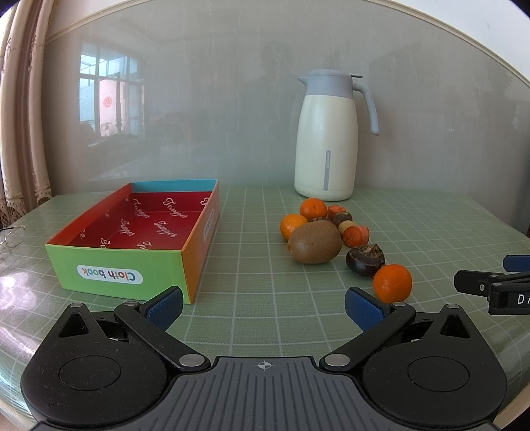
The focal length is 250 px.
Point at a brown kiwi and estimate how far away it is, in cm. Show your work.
Pixel: (317, 241)
Endpoints: (289, 251), (340, 235)
Size in pixels = √((340 - 289)² + (251 - 235)²) = 53 px
Real size ≈ 5.9 cm
Distance = focal length · real size / size in pixels = 250 · 5.9 / 53 = 27.8 cm
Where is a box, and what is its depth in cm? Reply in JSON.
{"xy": [142, 241], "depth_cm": 31.3}
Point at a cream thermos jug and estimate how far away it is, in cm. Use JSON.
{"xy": [328, 137], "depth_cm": 42.7}
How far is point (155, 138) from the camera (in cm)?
53.8
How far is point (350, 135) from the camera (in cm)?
43.4
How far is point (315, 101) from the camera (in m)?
0.416
